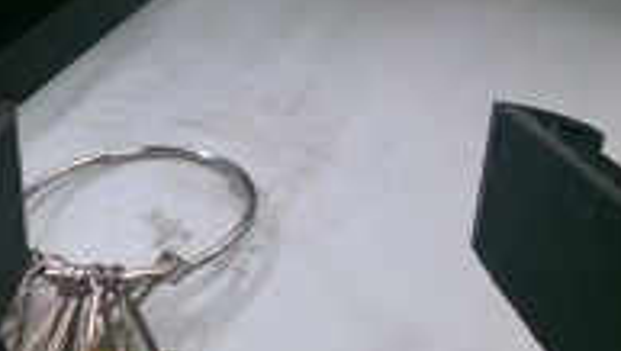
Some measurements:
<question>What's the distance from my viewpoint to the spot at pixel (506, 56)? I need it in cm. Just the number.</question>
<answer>32.2</answer>
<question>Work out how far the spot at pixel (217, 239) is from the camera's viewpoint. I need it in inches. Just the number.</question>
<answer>9.5</answer>
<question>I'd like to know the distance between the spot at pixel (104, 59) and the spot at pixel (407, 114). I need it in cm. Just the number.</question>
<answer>15.0</answer>
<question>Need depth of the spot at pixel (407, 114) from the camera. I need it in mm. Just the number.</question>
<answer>292</answer>
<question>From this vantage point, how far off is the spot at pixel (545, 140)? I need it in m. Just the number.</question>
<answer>0.097</answer>
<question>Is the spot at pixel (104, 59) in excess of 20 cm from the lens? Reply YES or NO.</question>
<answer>YES</answer>
